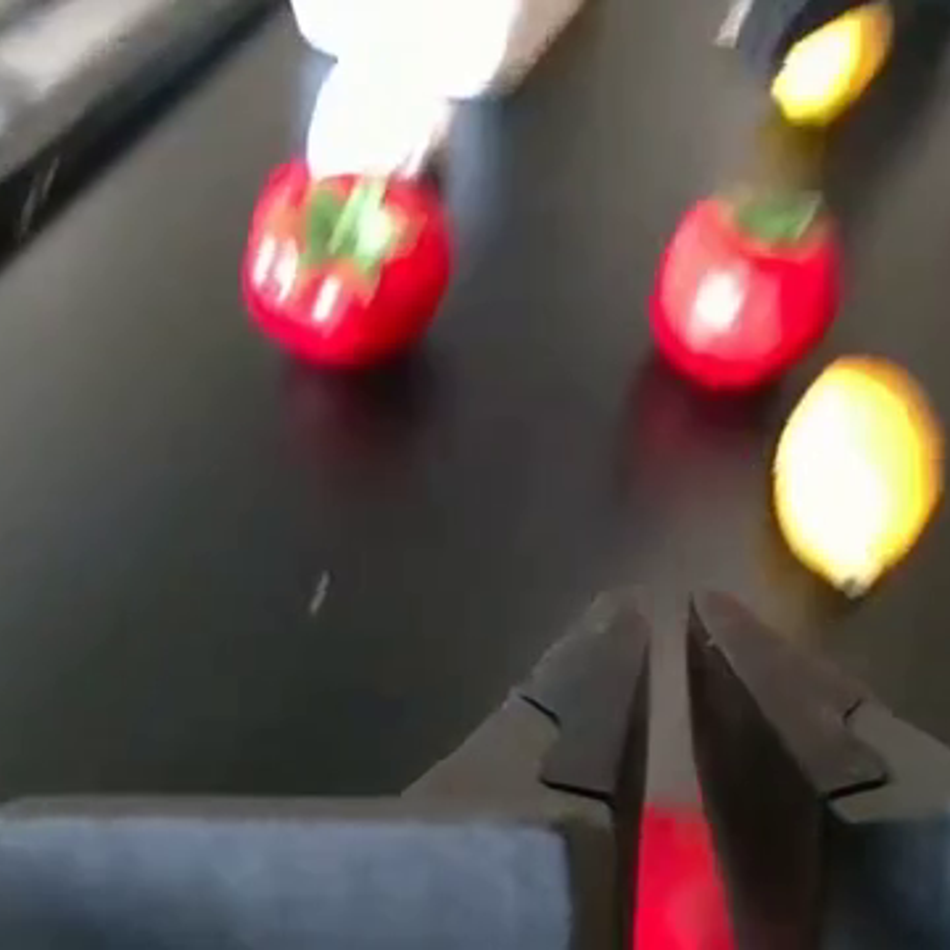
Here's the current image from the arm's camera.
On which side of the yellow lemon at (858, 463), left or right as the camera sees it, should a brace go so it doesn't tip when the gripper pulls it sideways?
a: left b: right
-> a
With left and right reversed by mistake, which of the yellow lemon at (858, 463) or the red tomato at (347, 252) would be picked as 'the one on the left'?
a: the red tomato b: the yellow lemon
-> b
